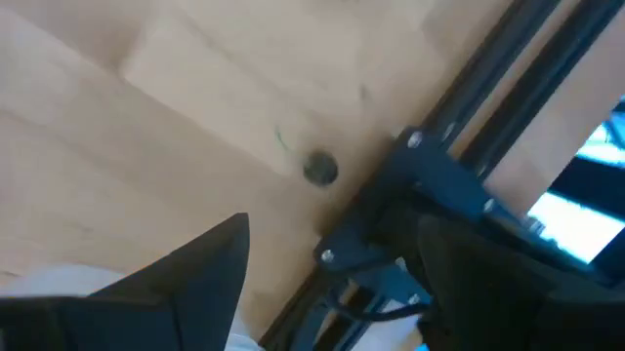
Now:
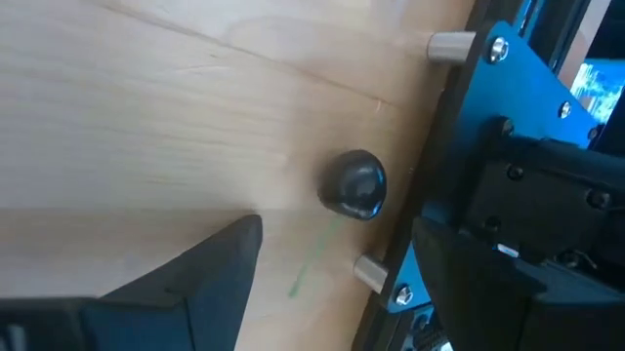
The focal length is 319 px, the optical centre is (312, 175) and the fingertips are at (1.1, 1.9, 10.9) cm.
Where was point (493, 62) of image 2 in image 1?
[409, 147]
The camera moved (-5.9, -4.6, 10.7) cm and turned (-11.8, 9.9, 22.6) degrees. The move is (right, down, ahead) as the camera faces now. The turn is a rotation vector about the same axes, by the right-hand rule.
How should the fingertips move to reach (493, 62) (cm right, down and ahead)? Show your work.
Match in image 1: (409, 147)
Lens distortion: small
With the camera's turn undone = (409, 147) rotated by (11.8, -9.9, -22.6) degrees = (324, 57)
Disparity in x = 324 - 493 = -169 px
Pixels from centre = 324 - 312 = 12 px
Depth = (focal length * move right - pixels from centre * move ahead) / disparity = (319 * (-5.9) - 12 * 10.7) / (-169) = (-1882.1 - 128.4) / (-169) = -2010.5 / (-169) = 11.9 cm
Right of the camera = (x - centre x) * depth / focal length = (493 - 312) * 11.9 / 319 = 6.8 cm
Down from the camera = (y - centre y) * depth / focal length = (62 - 175) * 11.9 / 319 = -4.2 cm
Offset = (right, down, depth) - fingertips = (6.8, -4.2, 11.9) - (1.1, 1.9, 10.9) = (5.7, -6.1, 1.0) cm
Would closing now pinch that exact spot? no
